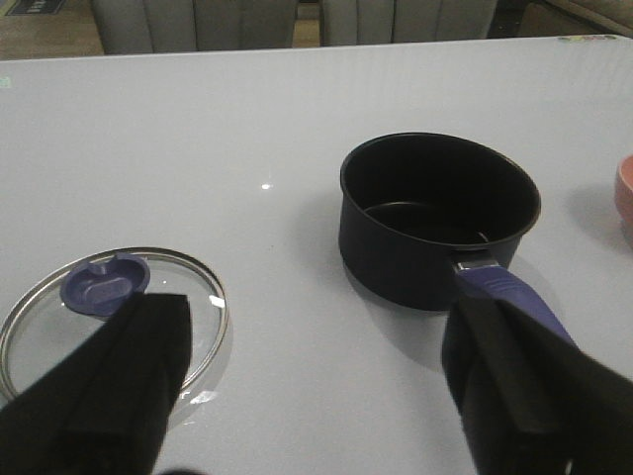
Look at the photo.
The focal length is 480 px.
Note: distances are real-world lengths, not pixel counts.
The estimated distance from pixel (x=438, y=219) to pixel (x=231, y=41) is 92.8 centimetres.
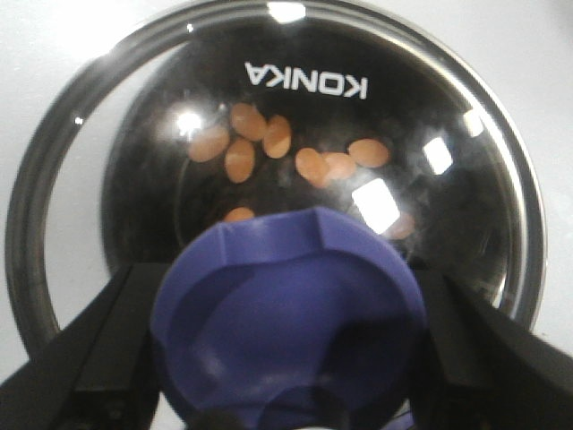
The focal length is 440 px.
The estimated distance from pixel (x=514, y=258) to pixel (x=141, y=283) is 20.3 centimetres.
